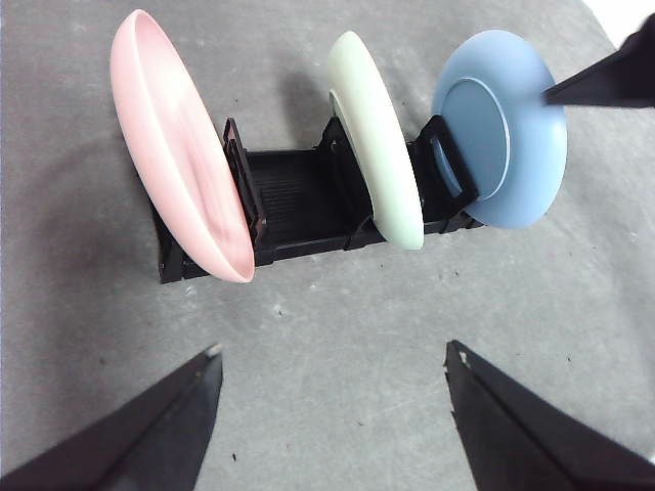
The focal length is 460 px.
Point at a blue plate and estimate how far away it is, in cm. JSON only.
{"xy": [510, 137], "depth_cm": 41.1}
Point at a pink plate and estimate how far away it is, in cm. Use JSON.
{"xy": [210, 199], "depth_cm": 38.7}
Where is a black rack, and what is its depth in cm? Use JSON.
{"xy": [305, 199], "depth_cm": 48.5}
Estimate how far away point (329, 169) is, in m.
0.491
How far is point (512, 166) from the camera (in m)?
0.417
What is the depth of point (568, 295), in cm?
58.6
